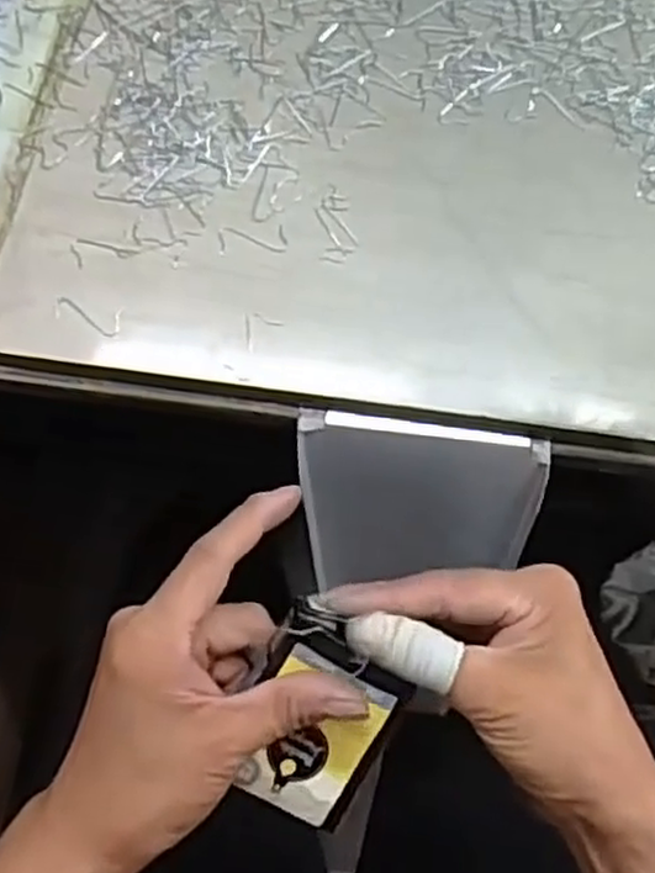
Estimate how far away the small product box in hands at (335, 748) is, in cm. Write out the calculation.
Edges: (346, 617), (250, 794)
True span ≈ 7.6 cm
Apparent span = √((346 − 250)² + (794 − 617)²) = 201 px
Focal length ≈ 860 px
Distance from the camera = focal length × true span ÷ apparent span = 860 × 7.6 ÷ 201 = 32.5 cm
